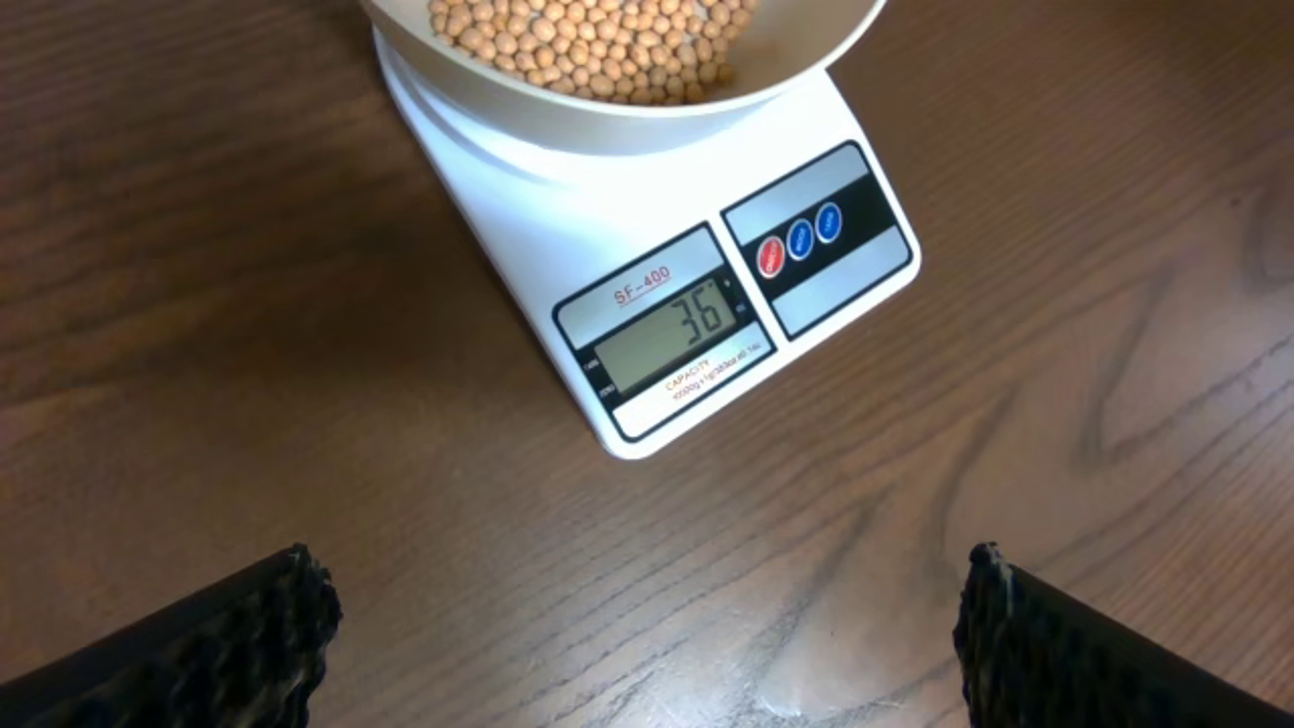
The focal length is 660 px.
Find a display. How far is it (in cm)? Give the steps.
Pixel: (672, 332)
Endpoints: (606, 372), (724, 300)
Size in the image = sqrt((724 - 606)^2 + (372 - 300)^2) = 138 px
Real size: about 5.1 cm
Depth = focal length * real size / size in the image = 660 * 5.1 / 138 = 24.4 cm
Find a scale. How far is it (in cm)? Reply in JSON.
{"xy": [694, 255], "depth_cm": 23.7}
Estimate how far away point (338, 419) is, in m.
0.221
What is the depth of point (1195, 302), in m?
0.315
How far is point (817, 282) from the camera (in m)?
0.251
